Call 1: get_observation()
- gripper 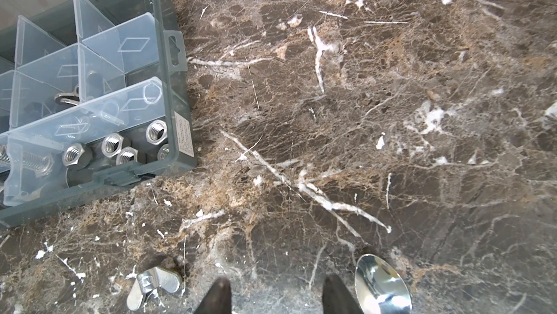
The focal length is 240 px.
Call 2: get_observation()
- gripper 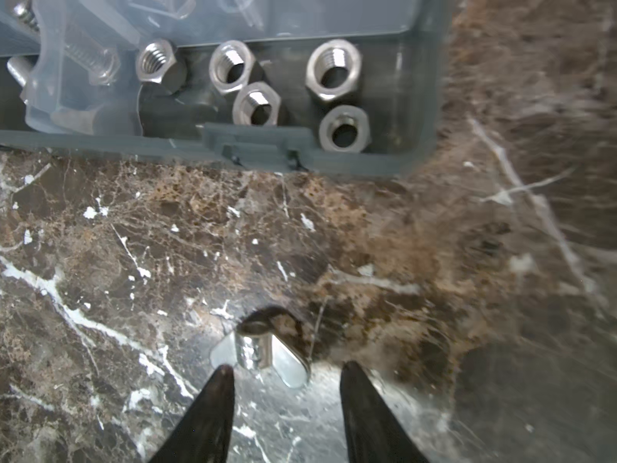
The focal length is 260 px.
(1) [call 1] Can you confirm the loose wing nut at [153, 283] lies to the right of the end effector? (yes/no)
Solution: No
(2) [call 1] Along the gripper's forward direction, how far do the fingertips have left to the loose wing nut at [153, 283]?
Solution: About 7.4 cm
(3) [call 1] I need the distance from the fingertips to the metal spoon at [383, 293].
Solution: About 11.8 cm
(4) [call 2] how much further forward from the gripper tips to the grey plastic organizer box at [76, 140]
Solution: About 5.2 cm
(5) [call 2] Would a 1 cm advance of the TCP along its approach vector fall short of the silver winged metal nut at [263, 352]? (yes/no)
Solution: Yes
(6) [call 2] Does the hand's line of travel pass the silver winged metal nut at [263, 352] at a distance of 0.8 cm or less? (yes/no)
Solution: No
